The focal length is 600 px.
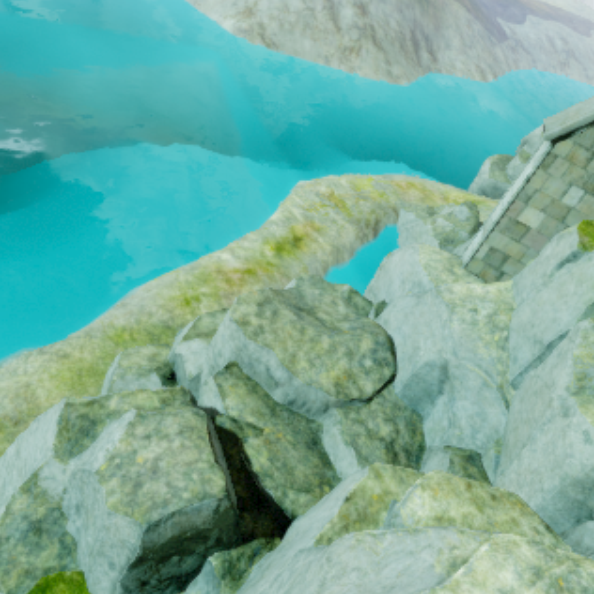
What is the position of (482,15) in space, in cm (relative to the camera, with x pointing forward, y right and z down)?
(4841, 1600, -2425)

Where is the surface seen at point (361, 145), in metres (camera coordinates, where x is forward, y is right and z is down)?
(35.57, 3.93, -9.33)

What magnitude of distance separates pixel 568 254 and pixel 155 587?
805cm

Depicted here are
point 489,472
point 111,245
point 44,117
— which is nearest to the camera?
point 489,472

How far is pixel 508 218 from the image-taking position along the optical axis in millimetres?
12665

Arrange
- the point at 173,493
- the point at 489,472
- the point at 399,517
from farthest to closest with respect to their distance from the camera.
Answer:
1. the point at 489,472
2. the point at 173,493
3. the point at 399,517

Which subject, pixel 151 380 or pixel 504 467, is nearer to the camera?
pixel 504 467

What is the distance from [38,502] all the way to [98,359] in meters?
5.66

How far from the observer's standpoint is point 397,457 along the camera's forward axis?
1096 cm

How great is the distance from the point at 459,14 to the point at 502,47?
7.31 metres

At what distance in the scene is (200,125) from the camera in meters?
31.3

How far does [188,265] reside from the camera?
721 inches

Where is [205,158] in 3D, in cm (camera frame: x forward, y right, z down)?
(2428, -380, -582)

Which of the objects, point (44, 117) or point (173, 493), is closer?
point (173, 493)

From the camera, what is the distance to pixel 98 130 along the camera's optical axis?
94.3 ft

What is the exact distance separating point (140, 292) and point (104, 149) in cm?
1041

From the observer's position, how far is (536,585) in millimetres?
5489

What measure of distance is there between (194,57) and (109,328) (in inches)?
852

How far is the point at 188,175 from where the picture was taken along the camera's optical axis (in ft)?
75.6

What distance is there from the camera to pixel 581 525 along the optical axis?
7.60 m

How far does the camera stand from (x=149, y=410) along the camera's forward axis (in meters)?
9.52

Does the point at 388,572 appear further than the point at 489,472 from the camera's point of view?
No

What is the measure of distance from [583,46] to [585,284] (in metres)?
61.0
